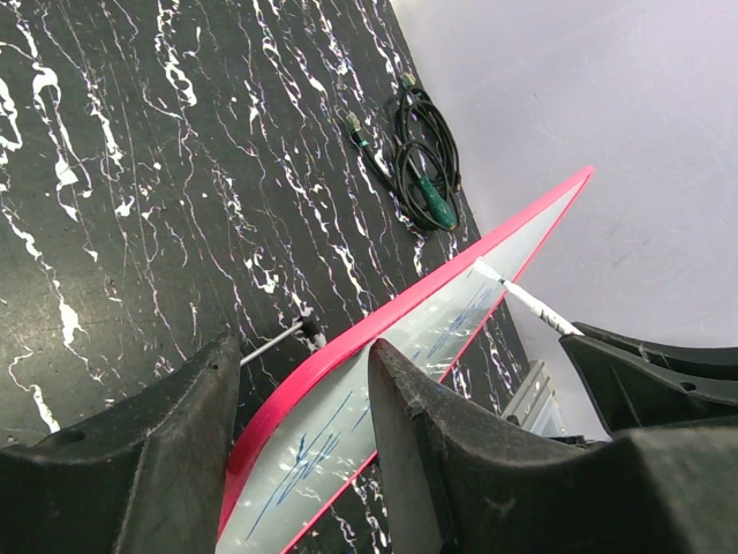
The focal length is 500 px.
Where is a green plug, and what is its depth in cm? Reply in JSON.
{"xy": [438, 208], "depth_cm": 72.7}
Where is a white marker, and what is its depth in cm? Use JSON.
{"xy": [564, 328], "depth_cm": 37.2}
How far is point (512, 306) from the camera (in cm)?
90.9
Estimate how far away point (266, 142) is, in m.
0.53
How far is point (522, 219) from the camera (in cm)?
25.4
